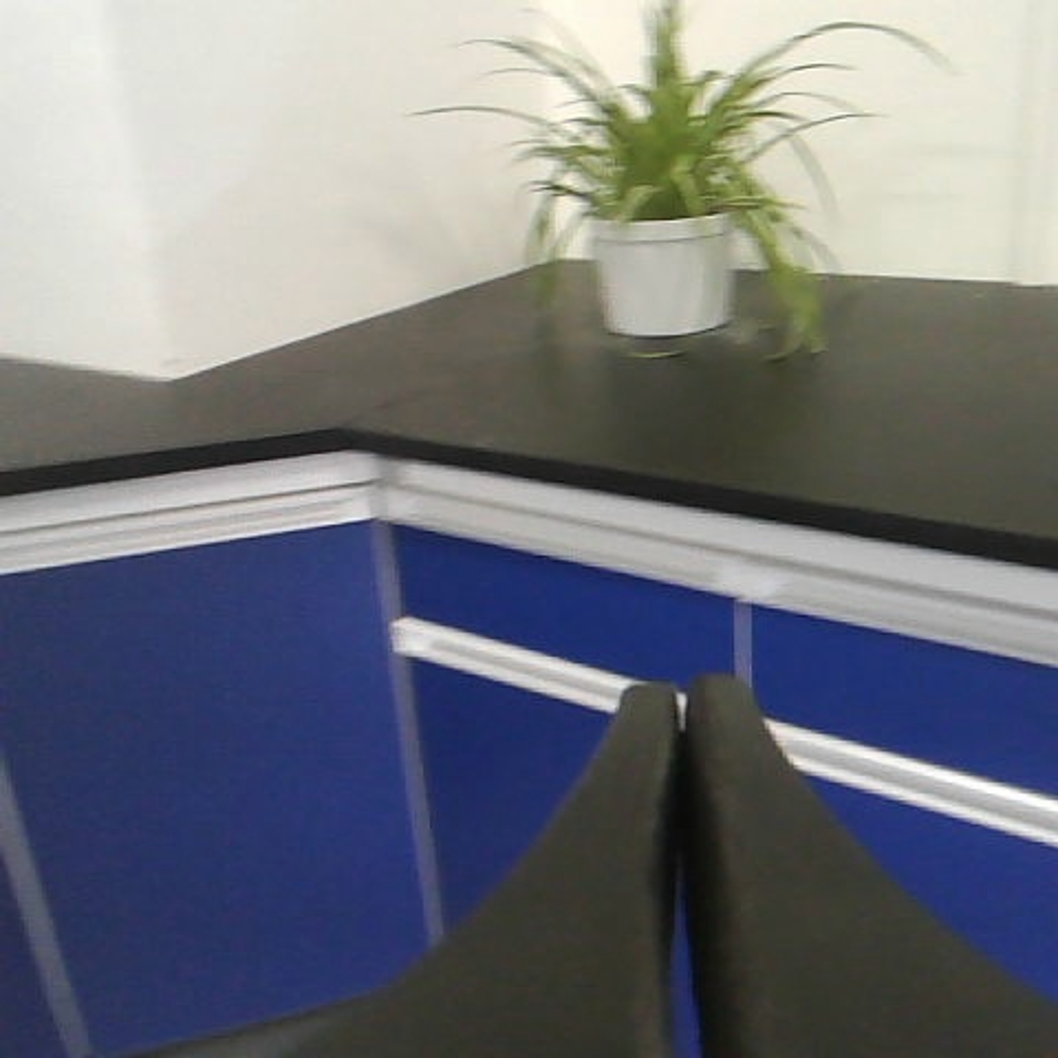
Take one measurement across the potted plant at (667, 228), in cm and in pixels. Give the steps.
True size ≈ 29.7 cm
Edge pixels: (656, 335), (686, 65)
Apparent size = √((686 - 656)² + (335 - 65)²) = 272 px
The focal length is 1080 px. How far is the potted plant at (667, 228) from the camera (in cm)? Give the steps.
Depth = focal length · true size / apparent size = 1080 · 29.7 / 272 = 117.9 cm
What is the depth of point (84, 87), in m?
1.062
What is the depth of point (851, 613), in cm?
79.7
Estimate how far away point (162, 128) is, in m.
1.088
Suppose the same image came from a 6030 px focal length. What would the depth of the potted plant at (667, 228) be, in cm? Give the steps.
Depth = focal length · true size / apparent size = 6030 · 29.7 / 272 = 658.4 cm
